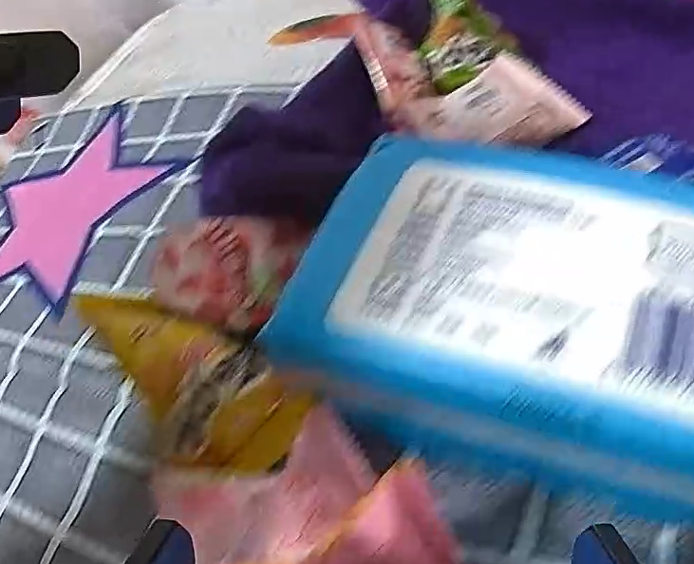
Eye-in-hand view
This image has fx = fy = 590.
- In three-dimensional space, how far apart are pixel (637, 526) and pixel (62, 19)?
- Roughly 621 mm
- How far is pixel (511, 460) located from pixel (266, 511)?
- Roughly 71 mm
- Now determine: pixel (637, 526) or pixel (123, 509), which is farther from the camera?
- Pixel (123, 509)
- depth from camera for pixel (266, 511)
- Roughly 156 mm
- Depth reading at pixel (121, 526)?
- Roughly 194 mm
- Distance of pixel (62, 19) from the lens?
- Roughly 502 mm
